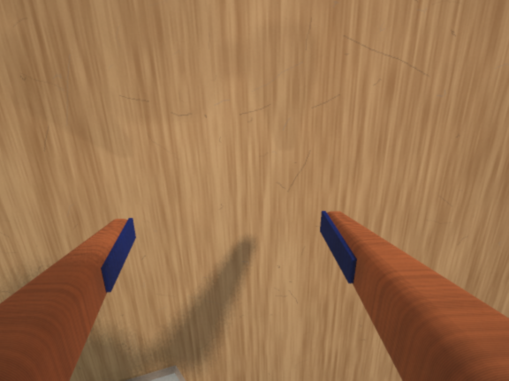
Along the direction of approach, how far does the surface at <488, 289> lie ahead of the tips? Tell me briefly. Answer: 4.6 centimeters.
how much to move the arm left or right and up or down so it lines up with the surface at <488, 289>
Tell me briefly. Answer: 15.8 centimeters to the right and 7.5 centimeters down to line up with the surface at <488, 289>.
